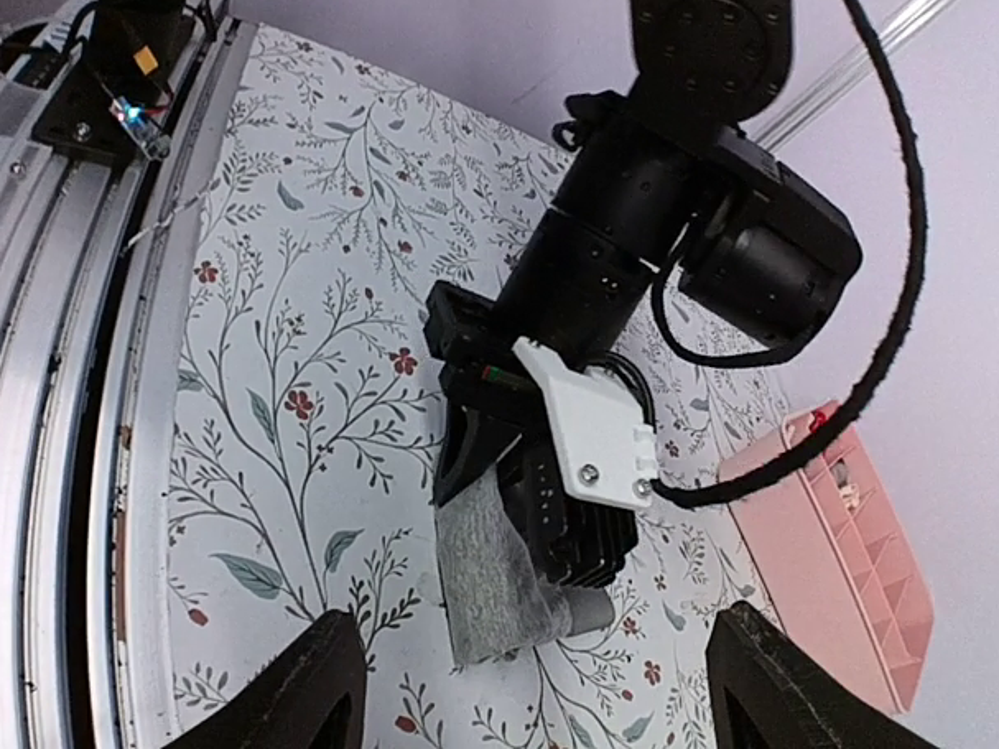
Prompt: Sweeping sideways from the photo's centre, which direction gets you to the edge without ever passing the pink divided tray located at (x=831, y=552), left or right?
Response: left

Prompt: Would swinging the camera right bring the pink divided tray located at (x=831, y=552) closer to the middle of the image?
Response: yes

